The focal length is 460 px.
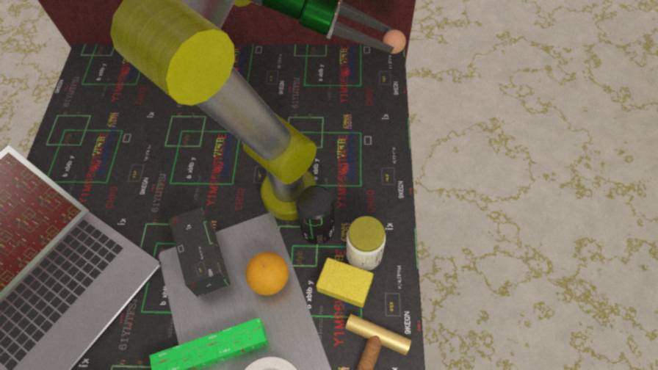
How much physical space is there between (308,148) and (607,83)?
1938mm

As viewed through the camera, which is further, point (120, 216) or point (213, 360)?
point (120, 216)

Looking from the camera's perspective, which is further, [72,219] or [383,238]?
[72,219]

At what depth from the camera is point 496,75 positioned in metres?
2.172

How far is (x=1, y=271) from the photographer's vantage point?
83.6 cm

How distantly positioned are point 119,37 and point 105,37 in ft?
2.599

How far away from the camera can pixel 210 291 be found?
84.7 centimetres

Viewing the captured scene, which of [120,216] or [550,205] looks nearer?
[120,216]

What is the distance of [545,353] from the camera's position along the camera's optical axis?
62.12 inches

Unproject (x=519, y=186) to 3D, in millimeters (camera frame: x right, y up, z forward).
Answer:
(775, -4, 1888)

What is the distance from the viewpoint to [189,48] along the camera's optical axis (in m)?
0.436

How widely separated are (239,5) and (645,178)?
1.819 metres

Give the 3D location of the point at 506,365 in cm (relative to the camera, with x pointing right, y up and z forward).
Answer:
(59.7, -60.7, 156.3)

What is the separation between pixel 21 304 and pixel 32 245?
0.348ft

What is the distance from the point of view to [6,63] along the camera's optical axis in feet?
7.536

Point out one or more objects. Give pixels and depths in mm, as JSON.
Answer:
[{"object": "jar", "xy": [365, 243], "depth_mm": 772}, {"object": "ball", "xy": [395, 40], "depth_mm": 853}, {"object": "hammer", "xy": [375, 341], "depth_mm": 776}, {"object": "box", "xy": [212, 348], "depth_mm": 765}]

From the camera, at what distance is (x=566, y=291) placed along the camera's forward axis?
1.676 m

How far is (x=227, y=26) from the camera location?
1100 mm
